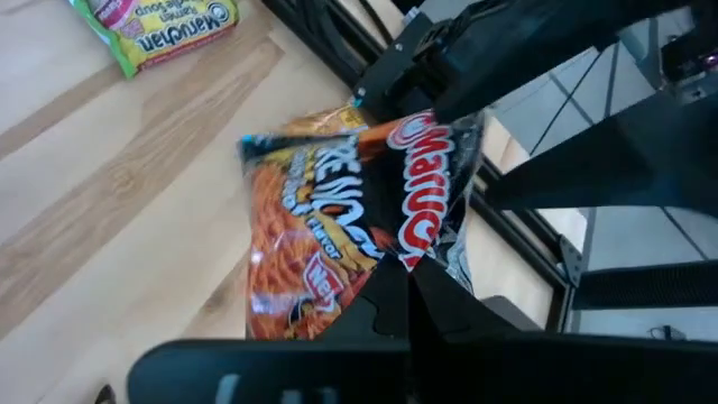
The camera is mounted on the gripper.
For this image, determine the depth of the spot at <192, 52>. 0.351 m
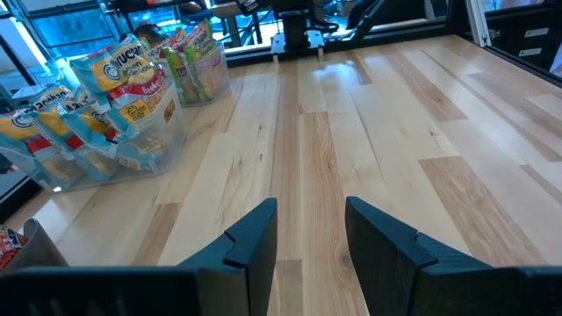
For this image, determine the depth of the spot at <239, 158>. 0.376 m
